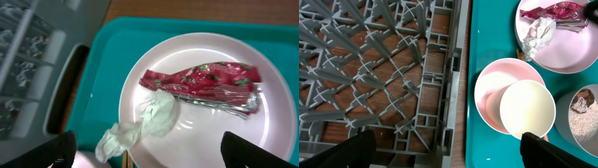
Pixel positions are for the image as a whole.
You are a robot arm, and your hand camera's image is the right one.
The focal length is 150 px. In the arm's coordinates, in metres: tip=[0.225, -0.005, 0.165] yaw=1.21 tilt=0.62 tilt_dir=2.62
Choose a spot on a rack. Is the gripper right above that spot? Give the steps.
Rack: at (455, 70)
Going straight down, the gripper lands at: (436, 119)
Error right in the image ≈ 0.018 m
Error up in the image ≈ 0.065 m
Image right, in the arm's axes = (cos(yaw), sin(yaw)) = (cos(1.21), sin(1.21)) = (0.353, 0.936)
Image up, in the arm's axes = (-sin(yaw), cos(yaw)) = (-0.936, 0.353)
Move = error right · image right + error up · image up = 0.018 · (0.353, 0.936) + 0.065 · (-0.936, 0.353) = (-0.054, 0.040) m
Target = tip + move = (0.225, -0.005) + (-0.054, 0.040) = (0.171, 0.035) m
Distance to move = √((-0.054)² + 0.040²) = 0.067 m
Lined up (within 0.02 m)? 0.067 ≥ 0.02, so no
